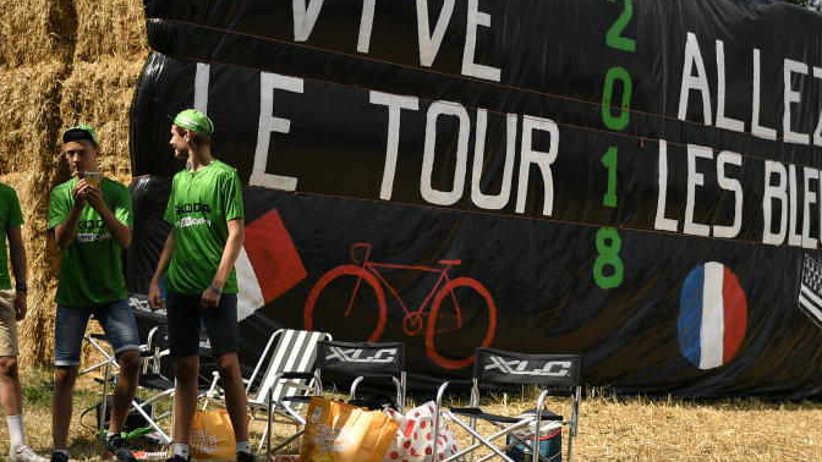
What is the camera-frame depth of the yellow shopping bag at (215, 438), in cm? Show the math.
Edge pixels: (214, 409), (214, 460)
Real span across the line of sight ≈ 30.1 cm
Apparent span = 460 − 409 = 51 px
Focal length ≈ 1030 px
Distance from the camera = focal length × real span / apparent span = 1030 × 30.1 / 51 = 607.9 cm
